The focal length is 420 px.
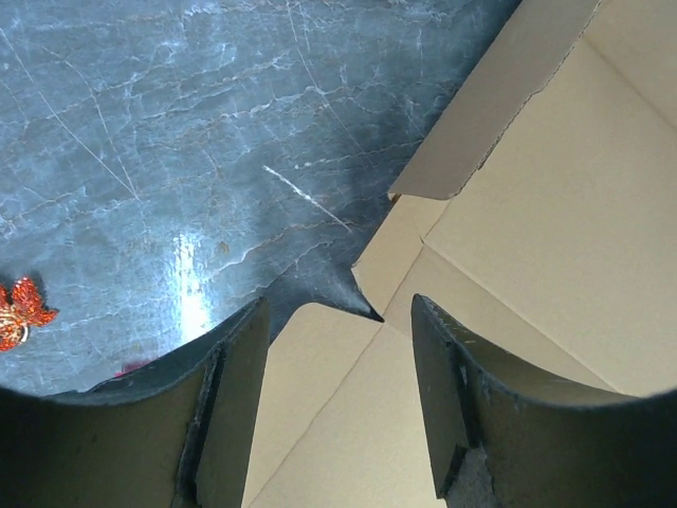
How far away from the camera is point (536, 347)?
29.8cm

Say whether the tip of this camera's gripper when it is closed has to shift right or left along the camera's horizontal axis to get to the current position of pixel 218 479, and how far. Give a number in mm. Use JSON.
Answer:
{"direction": "left", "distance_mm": 26}

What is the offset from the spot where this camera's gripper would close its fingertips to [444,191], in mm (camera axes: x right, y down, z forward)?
(46, -47, 32)

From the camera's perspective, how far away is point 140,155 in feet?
0.78

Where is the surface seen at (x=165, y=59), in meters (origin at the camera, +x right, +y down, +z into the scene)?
(-0.103, -0.112, 0.236)

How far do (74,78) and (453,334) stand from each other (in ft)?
0.81

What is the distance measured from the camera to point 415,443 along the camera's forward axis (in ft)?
0.94

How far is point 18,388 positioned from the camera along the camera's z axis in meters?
0.24

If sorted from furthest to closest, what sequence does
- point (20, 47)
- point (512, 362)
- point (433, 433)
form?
point (20, 47) > point (433, 433) > point (512, 362)

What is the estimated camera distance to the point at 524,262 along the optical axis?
0.29 m

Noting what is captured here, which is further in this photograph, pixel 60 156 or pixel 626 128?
pixel 626 128

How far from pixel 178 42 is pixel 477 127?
0.17 metres

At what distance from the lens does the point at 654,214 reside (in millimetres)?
308

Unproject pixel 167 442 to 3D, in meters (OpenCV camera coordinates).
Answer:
(-0.028, 0.030, 0.065)

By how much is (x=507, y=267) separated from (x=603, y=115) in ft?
0.42

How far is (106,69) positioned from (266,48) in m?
0.09

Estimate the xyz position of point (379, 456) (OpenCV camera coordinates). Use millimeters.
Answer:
(24, 137, 282)

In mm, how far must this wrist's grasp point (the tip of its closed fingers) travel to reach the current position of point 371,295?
121

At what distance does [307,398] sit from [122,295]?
0.422 ft

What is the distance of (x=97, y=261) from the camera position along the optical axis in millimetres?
238

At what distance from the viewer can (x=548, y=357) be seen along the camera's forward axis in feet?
0.99

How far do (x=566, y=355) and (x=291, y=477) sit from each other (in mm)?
214

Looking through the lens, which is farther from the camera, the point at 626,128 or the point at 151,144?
the point at 626,128

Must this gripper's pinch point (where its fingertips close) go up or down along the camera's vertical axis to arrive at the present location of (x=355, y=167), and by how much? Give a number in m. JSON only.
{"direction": "up", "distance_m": 0.074}

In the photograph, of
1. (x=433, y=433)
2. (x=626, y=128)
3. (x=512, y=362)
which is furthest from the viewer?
(x=626, y=128)

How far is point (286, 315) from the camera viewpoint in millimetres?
262

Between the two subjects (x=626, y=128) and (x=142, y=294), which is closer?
(x=142, y=294)
